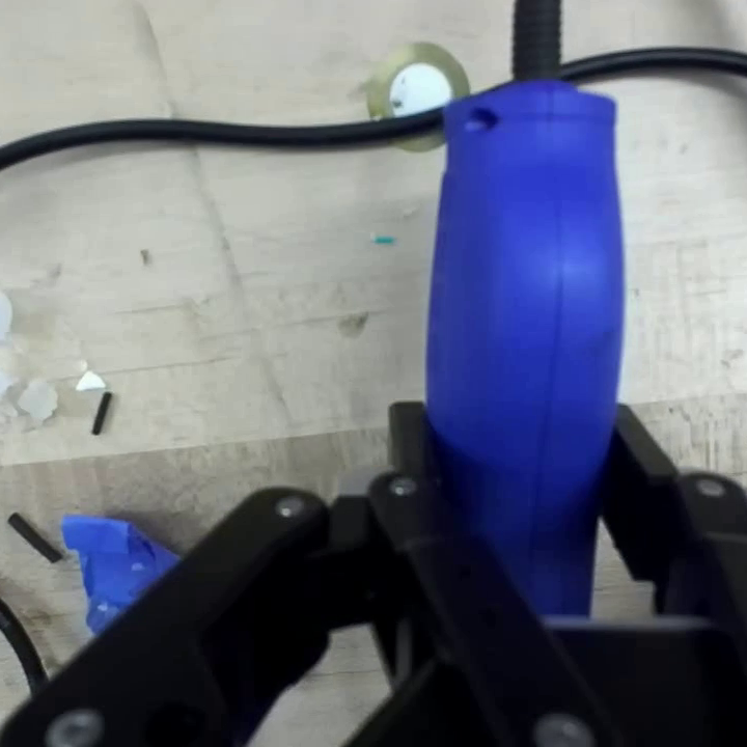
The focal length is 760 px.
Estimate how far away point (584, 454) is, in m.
0.143
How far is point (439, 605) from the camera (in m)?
0.090
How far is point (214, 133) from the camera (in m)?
0.200
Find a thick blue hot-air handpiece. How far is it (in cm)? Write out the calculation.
Position in the image: (524, 343)
Edges: (429, 340), (619, 351)
Size in the image = √((619 - 429)² + (351 - 340)²) = 190 px
Actual size ≈ 3.5 cm
Distance from the camera = focal length × actual size / size in the image = 760 × 3.5 / 190 = 14.0 cm
